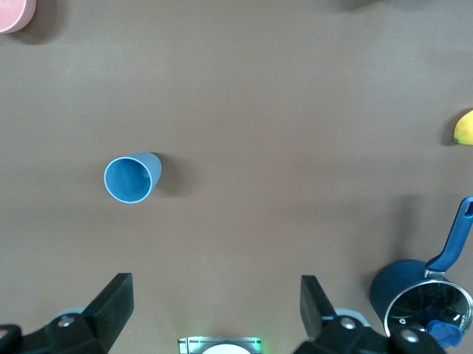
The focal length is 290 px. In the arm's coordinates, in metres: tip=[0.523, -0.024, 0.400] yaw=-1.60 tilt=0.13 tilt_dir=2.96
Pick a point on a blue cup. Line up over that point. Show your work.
Blue cup: at (131, 175)
Spot straight below the gripper: (234, 158)
Offset right in the picture ≈ -0.192 m
Offset up in the picture ≈ -0.025 m
Picture right, in the arm's axes = (cos(yaw), sin(yaw)) = (cos(-1.60), sin(-1.60)) = (-0.029, -1.000)
Picture up, in the arm's axes = (-sin(yaw), cos(yaw)) = (1.000, -0.029)
Move = offset right × picture right + offset up × picture up = -0.192 × (-0.029, -1.000) + (-0.025) × (1.000, -0.029) = (-0.019, 0.193) m
New position = tip + move = (0.523, -0.024) + (-0.019, 0.193) = (0.504, 0.169) m
Length of the move = √((-0.019)² + 0.193²) = 0.194 m
Lined up to begin with (within 0.02 m)? 0.194 ≥ 0.02, so no
